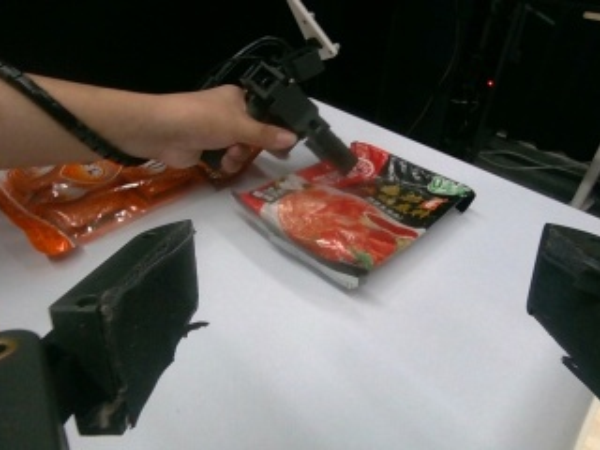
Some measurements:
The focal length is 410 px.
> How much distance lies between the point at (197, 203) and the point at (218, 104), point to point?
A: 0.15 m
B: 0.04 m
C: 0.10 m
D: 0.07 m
C
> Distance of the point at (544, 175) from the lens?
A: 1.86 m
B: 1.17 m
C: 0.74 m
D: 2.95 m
A
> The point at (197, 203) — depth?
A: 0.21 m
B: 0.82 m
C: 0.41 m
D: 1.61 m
C
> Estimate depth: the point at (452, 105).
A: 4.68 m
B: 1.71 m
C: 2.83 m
B
